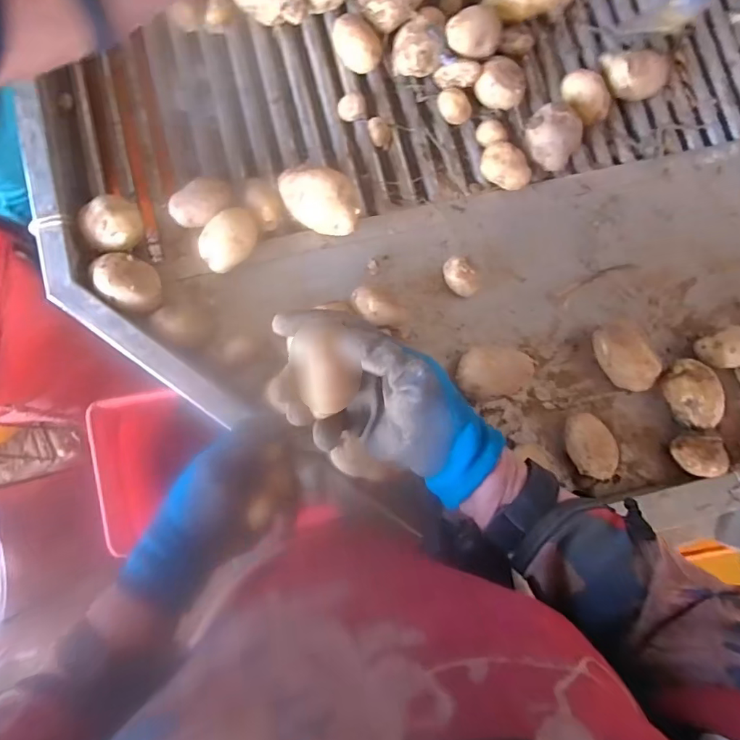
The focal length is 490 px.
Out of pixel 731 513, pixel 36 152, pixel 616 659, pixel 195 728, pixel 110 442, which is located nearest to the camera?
pixel 195 728

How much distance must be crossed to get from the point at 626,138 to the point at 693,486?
40.4cm

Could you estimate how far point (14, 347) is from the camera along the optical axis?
0.630 m

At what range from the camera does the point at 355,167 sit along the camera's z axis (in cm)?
54.7

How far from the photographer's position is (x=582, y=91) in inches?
21.89

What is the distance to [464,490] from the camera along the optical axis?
1.134ft

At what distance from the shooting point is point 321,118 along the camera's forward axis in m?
0.546

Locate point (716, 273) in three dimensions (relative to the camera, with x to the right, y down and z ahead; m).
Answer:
(0.406, -0.119, 0.608)

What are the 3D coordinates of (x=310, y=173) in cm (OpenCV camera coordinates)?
(-6.3, -20.3, 47.7)

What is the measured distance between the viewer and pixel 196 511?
0.348 meters

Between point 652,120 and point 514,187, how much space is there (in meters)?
0.217

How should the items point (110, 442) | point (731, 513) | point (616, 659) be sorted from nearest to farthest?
point (616, 659) < point (731, 513) < point (110, 442)

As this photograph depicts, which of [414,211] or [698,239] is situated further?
[698,239]

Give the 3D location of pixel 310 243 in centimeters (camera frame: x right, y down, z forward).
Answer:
(-6.9, -14.4, 52.7)

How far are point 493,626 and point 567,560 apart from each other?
9.4cm

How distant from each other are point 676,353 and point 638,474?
0.148 metres

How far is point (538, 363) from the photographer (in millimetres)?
573

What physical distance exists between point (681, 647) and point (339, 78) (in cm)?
59.8

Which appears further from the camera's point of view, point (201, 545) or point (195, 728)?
point (201, 545)

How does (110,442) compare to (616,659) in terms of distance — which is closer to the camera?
(616,659)

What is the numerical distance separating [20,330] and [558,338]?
0.709 meters

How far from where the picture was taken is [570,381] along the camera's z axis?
1.881 feet

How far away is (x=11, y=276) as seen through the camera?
2.092 feet
